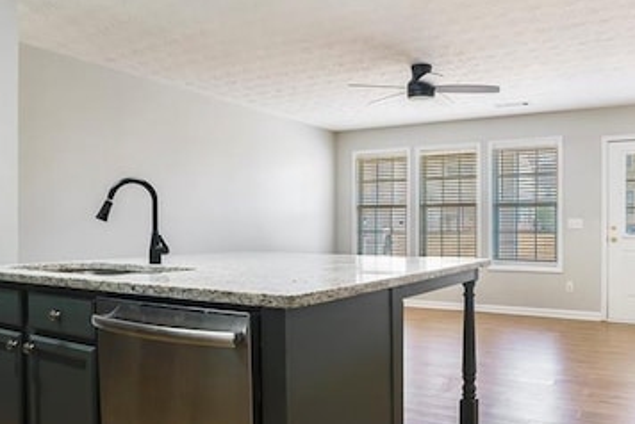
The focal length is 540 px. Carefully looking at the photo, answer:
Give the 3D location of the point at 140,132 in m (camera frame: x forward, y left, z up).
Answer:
(5.18, 1.60, 0.72)

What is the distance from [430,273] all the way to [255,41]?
9.06 feet

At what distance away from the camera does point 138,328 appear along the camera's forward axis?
161 cm

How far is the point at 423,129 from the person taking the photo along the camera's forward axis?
7146 millimetres

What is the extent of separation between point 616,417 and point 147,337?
8.68 feet

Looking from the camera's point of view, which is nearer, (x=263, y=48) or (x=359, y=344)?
(x=359, y=344)

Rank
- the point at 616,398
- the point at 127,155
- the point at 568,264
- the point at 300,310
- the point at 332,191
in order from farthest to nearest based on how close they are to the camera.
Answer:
the point at 332,191
the point at 568,264
the point at 127,155
the point at 616,398
the point at 300,310

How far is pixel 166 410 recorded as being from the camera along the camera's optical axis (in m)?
1.58

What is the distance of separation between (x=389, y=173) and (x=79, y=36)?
4385 mm

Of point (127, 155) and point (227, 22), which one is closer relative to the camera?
point (227, 22)

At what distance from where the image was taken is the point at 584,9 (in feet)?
10.7

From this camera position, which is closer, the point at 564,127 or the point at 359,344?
the point at 359,344

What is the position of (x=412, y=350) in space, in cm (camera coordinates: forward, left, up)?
(469, -85, -122)

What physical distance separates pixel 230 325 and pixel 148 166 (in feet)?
13.4

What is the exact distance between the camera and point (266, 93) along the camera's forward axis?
572cm

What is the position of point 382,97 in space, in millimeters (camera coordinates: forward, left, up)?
(5641, -693, 1191)

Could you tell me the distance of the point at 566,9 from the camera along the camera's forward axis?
3287 millimetres

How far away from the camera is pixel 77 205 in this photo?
463 cm

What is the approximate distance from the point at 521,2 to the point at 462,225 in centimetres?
400

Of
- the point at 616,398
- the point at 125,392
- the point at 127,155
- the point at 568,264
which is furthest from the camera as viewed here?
the point at 568,264

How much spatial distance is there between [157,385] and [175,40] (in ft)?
10.4

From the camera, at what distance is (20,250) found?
4.25 m

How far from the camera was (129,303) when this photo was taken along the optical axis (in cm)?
168
